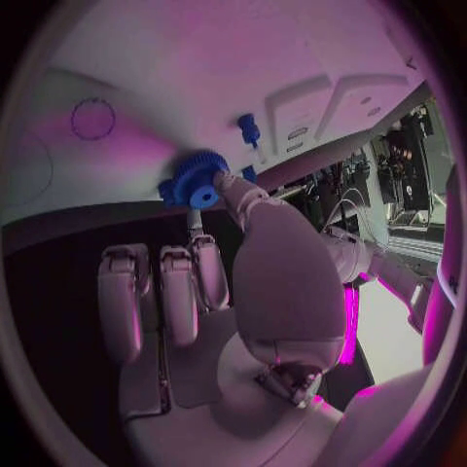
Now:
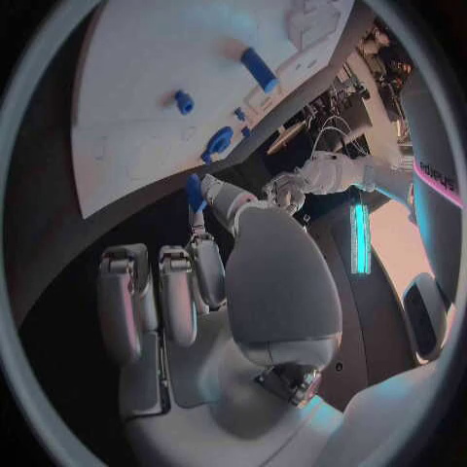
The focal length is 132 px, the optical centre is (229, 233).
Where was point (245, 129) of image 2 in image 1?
[248, 169]
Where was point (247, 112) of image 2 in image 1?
[262, 139]
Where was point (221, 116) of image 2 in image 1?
[205, 110]
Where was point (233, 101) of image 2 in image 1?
[246, 82]
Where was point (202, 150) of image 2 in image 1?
[163, 178]
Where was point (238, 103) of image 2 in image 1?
[254, 101]
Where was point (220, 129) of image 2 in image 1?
[202, 149]
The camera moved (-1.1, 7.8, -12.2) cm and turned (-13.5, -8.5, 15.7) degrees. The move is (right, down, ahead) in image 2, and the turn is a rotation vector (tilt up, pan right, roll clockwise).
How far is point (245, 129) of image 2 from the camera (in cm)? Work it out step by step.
Match in image 1: (248, 169)
Lens distortion: too large to triangulate
Depth ~ 28.2 cm
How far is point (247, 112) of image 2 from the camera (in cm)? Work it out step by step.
Match in image 1: (262, 139)
Lens distortion: too large to triangulate
Depth ~ 22.0 cm
